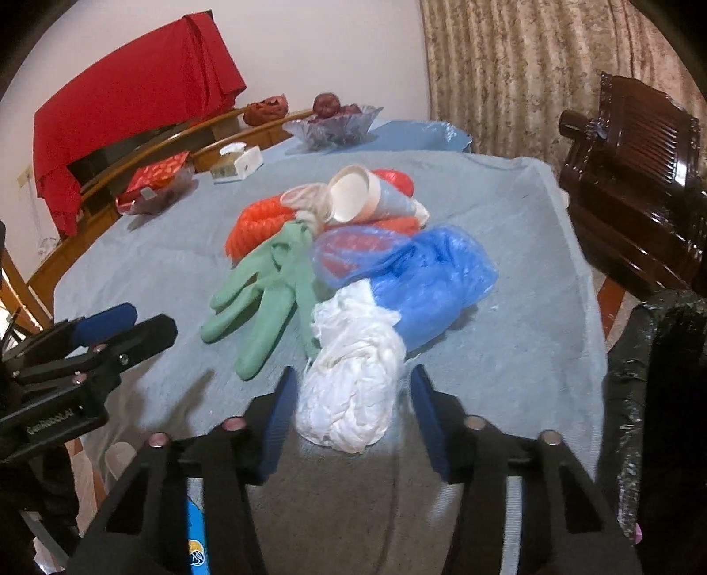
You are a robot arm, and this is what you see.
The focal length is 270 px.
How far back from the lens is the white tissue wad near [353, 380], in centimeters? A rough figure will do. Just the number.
11

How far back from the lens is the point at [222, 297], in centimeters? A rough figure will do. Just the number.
21

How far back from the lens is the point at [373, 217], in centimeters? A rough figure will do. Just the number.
22

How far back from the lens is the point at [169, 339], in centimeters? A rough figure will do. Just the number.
12

